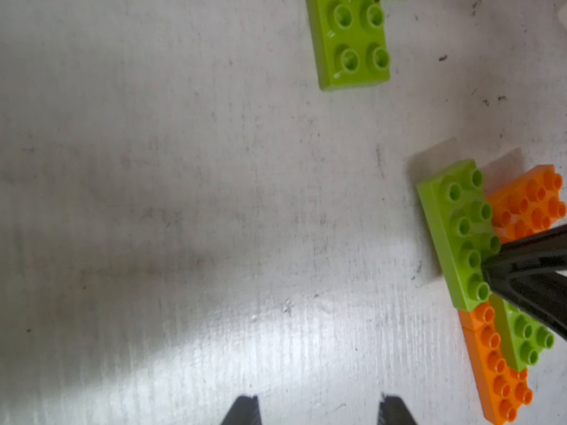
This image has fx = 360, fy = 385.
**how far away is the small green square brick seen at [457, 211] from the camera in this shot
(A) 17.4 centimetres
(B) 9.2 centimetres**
(A) 17.4 centimetres

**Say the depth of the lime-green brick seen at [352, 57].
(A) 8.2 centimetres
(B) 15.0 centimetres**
(B) 15.0 centimetres

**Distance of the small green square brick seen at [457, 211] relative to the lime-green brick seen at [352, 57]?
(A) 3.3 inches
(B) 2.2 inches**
(A) 3.3 inches

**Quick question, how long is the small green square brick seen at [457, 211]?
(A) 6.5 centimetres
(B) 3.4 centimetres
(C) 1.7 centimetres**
(A) 6.5 centimetres

